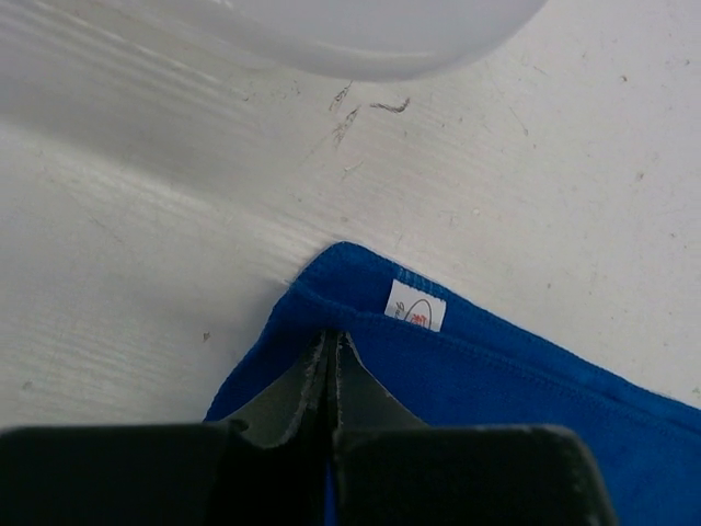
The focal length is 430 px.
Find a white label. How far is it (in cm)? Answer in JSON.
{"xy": [416, 308], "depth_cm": 16.6}
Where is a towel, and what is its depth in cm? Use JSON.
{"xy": [493, 363], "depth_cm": 17.5}
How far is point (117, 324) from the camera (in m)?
0.140
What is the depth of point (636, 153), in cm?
19.9
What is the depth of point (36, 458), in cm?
3.2
